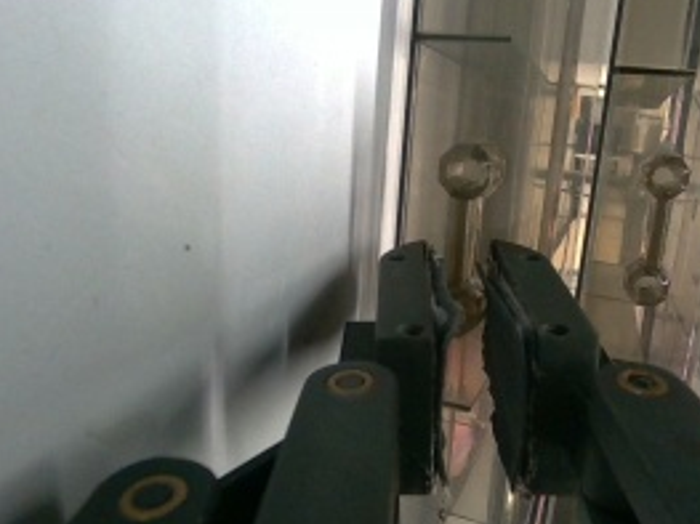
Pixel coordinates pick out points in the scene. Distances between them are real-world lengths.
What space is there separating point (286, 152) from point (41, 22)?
0.038 metres

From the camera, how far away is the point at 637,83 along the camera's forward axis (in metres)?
0.116

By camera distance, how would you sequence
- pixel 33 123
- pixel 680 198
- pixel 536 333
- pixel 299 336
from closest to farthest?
1. pixel 33 123
2. pixel 536 333
3. pixel 299 336
4. pixel 680 198

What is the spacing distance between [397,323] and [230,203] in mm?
26

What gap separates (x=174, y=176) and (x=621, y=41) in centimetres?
10.2

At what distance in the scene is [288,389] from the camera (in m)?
0.086

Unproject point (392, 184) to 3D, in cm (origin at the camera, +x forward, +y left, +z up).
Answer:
(9.9, -0.8, 1.3)

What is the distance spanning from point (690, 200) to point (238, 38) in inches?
3.81

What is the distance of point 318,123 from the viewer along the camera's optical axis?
0.088 metres

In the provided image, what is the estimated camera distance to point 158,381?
0.066 m

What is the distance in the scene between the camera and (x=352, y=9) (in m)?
0.092

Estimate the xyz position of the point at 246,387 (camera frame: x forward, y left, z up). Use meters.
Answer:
(0.082, 0.014, -0.017)

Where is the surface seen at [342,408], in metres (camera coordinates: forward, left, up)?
(0.062, 0.001, -0.016)

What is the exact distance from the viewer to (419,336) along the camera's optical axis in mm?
73

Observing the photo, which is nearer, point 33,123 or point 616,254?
point 33,123

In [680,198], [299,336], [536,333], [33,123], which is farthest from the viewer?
[680,198]

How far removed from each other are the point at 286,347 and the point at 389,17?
5.3cm

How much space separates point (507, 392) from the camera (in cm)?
8.1

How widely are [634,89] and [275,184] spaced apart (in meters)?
0.082

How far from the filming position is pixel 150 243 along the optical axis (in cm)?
6.2

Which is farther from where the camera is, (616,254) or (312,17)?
(616,254)

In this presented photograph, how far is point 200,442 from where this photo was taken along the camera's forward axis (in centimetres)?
7.5

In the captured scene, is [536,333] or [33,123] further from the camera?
[536,333]
